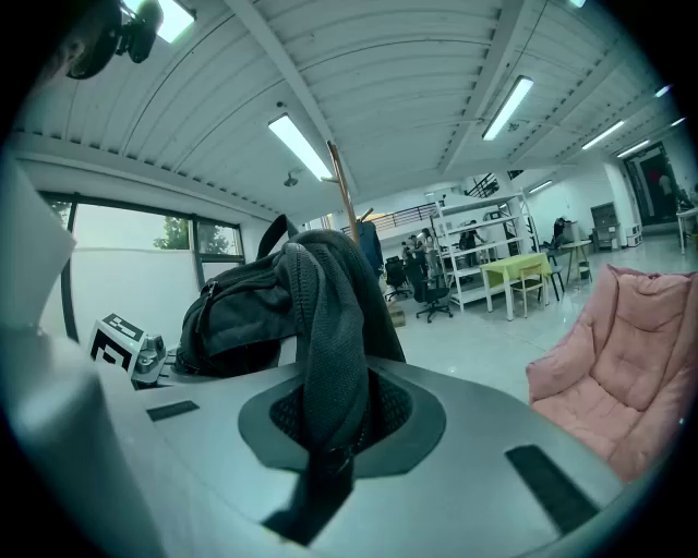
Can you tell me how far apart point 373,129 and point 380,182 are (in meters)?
1.549

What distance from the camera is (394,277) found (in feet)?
12.240

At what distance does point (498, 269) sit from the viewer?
5.571 ft

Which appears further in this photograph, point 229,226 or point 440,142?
point 229,226

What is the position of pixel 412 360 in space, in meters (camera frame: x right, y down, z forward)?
(0.705, 0.942, 1.647)

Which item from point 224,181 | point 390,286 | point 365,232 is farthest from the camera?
point 390,286

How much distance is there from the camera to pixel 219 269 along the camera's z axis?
7.437 feet

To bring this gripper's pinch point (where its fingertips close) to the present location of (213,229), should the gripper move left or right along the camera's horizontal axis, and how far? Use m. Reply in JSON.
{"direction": "left", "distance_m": 2.260}

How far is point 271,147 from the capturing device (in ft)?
5.302

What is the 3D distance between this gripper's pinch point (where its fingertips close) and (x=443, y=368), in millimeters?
1753

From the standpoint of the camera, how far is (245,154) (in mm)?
1568

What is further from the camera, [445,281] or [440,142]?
[445,281]

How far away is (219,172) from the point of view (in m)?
1.673

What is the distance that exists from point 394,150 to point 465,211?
183.4 cm

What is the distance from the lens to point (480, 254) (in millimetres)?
4550

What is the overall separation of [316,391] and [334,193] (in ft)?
11.736

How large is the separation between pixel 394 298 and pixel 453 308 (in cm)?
139.7

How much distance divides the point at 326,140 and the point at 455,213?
8.646 feet

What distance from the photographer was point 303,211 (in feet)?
11.949

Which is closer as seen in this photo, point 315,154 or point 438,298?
point 315,154

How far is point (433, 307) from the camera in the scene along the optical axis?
106.85 inches

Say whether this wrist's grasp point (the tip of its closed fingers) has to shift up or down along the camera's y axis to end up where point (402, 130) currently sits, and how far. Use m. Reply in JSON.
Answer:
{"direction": "up", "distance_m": 2.044}

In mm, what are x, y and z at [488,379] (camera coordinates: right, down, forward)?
(1138, 857, 974)

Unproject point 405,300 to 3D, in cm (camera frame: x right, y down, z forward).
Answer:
(125.2, 55.3, 356.2)

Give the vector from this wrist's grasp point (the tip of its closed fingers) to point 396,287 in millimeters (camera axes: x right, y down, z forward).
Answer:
(1115, 218, 3675)

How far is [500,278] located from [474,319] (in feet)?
2.433

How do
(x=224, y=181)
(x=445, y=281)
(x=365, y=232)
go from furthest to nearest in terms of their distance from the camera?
(x=445, y=281) → (x=224, y=181) → (x=365, y=232)
